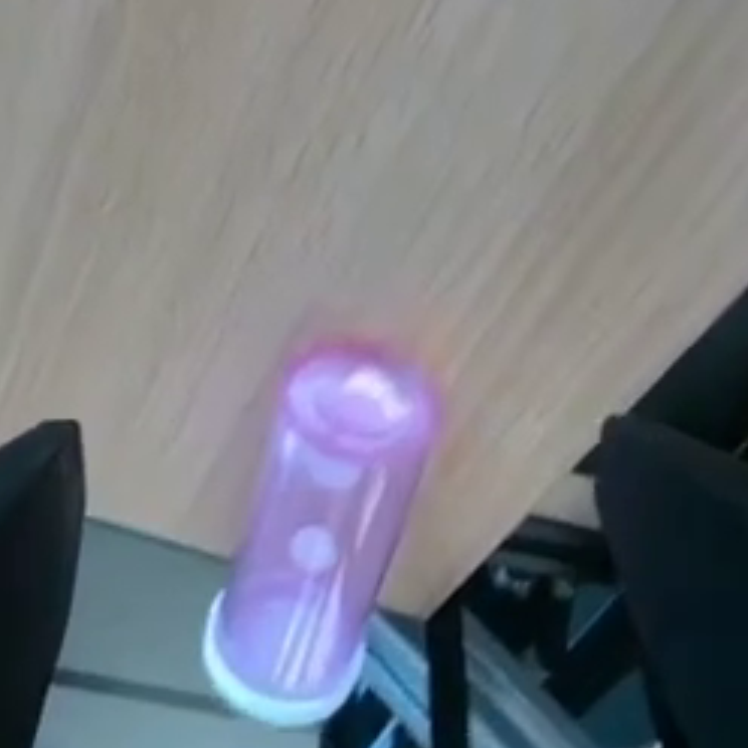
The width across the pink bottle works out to 0.02 m.
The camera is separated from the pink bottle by 0.14 m.
